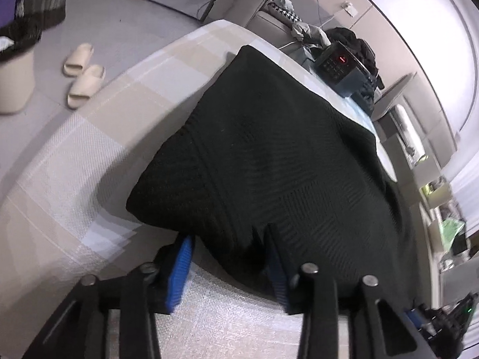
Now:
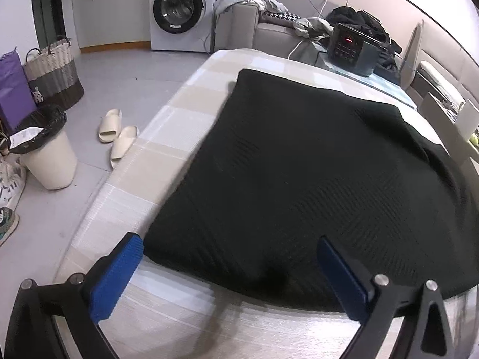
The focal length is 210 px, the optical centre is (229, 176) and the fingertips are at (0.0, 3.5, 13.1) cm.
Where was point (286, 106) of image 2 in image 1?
[281, 97]
